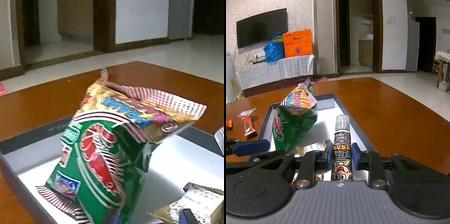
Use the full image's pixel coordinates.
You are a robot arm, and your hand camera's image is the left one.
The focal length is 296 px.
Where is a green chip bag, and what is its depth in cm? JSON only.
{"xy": [105, 167], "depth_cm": 19.0}
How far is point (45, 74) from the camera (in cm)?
219.9
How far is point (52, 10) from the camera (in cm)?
342.1
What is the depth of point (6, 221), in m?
0.228
